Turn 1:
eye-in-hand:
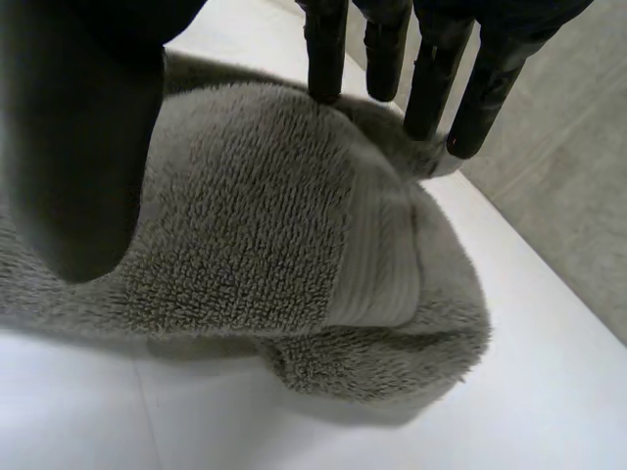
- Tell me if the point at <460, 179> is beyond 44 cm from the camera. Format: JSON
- {"estimate": true}
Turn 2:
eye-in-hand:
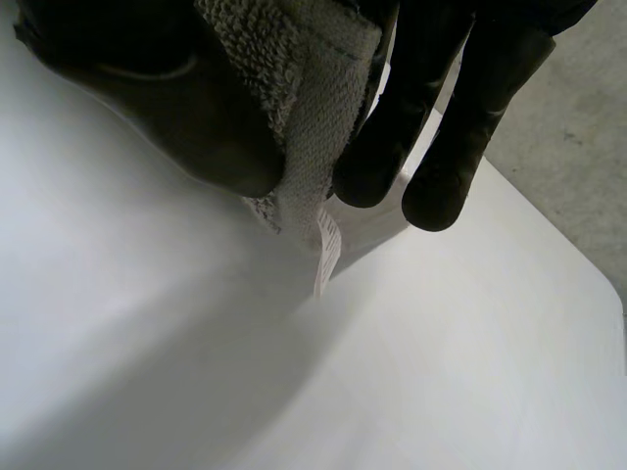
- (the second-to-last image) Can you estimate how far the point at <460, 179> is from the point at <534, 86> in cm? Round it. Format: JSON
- {"estimate_cm": 16}
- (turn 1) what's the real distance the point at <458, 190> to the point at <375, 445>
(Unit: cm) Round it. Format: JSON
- {"estimate_cm": 39}
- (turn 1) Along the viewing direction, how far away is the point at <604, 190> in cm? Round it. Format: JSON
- {"estimate_cm": 48}
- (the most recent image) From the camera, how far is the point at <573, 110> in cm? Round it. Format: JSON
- {"estimate_cm": 56}
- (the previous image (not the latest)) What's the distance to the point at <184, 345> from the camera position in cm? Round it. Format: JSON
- {"estimate_cm": 27}
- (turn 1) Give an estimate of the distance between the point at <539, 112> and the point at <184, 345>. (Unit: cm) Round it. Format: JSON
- {"estimate_cm": 55}
